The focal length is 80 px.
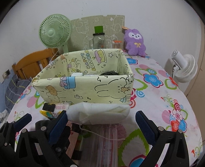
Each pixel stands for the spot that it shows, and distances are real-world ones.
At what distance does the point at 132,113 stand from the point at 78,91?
0.125 m

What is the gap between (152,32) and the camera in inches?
17.90

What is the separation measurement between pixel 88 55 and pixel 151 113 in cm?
23.5

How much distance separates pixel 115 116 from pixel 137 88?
0.151m

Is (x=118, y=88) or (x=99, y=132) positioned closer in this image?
(x=118, y=88)

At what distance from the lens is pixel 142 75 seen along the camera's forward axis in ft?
0.899

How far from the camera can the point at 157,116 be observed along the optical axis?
143 mm

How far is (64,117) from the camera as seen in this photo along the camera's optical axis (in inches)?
3.58

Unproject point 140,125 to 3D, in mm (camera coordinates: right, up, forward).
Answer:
(50, -53, 86)

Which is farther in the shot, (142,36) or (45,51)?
(45,51)

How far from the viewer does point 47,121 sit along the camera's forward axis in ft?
0.396

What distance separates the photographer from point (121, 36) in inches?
20.27

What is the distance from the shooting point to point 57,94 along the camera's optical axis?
0.422ft

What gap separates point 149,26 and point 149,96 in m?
0.587

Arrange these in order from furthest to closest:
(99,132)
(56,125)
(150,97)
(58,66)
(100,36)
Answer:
(100,36)
(58,66)
(150,97)
(99,132)
(56,125)

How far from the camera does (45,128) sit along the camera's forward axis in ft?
0.195

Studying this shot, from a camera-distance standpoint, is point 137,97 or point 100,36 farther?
point 100,36

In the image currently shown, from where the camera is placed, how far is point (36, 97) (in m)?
0.223

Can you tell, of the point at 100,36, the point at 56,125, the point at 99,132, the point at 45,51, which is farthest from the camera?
the point at 45,51

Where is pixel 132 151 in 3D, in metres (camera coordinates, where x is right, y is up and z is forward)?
(0.054, -0.118, 0.096)

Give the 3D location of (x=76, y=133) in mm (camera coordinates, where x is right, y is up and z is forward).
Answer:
(-42, -81, 110)

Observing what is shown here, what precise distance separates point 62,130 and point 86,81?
0.074 meters

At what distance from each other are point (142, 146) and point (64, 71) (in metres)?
0.289
